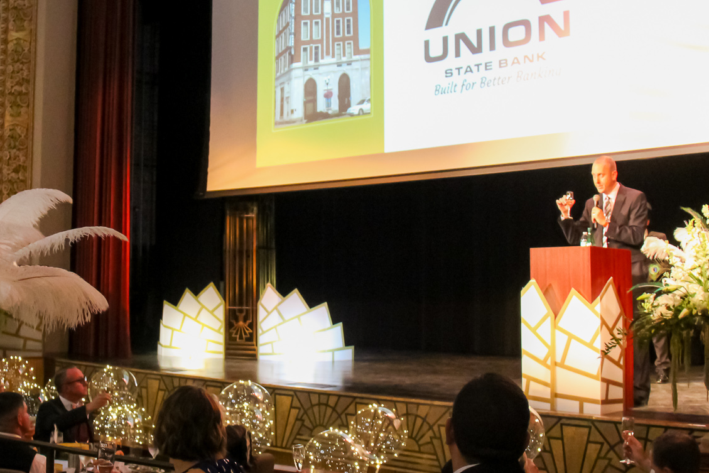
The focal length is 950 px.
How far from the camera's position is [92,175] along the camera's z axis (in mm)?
9277

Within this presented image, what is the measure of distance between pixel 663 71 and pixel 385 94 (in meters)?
2.26

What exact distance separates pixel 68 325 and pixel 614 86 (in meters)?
4.88

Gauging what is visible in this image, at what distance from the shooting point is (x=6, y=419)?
3937mm

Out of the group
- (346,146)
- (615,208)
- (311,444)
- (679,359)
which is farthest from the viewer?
(346,146)

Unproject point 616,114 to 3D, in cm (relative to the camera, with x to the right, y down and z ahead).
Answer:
(172, -81, 646)

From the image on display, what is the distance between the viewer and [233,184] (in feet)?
29.8

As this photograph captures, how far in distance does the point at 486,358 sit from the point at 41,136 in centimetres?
495

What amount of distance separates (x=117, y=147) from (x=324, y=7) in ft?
8.45

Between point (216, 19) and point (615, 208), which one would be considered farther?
point (216, 19)

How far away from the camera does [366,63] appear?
7.88 meters

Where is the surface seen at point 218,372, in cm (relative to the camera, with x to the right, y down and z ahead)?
(-108, 108, 744)

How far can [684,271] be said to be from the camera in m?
4.52

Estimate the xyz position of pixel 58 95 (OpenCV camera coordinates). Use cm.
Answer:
(-301, -144, 938)

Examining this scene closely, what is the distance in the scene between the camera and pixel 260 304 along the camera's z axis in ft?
28.5

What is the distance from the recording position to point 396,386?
6.62m

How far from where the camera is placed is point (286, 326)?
336 inches

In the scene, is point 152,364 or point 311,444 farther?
point 152,364

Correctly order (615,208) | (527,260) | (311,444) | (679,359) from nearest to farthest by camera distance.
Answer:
(311,444)
(679,359)
(615,208)
(527,260)

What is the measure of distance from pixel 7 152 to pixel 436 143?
4.48 m

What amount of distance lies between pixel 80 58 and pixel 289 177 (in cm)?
284

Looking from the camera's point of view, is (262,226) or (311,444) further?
(262,226)

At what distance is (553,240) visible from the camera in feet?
31.0
